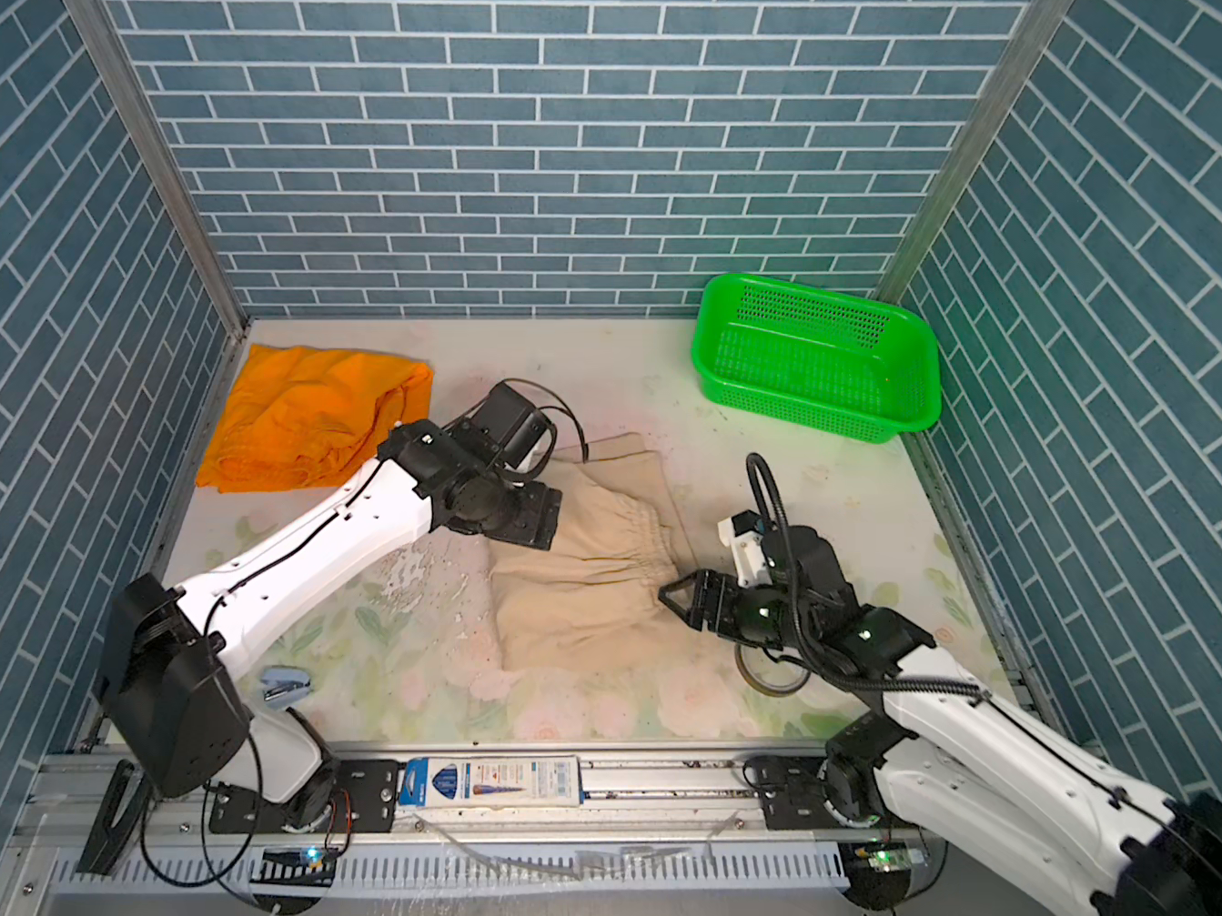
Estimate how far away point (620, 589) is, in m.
0.856
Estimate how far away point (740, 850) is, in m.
0.723
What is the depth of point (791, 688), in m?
0.822
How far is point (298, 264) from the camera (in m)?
1.196
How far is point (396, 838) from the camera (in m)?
0.732
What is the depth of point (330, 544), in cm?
48.2
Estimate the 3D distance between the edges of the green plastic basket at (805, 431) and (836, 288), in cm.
28.5
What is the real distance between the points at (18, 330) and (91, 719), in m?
0.500
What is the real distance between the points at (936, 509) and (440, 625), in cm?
75.6
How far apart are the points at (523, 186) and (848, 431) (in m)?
0.643
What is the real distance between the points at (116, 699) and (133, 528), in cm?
60.8
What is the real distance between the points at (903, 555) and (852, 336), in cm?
39.6
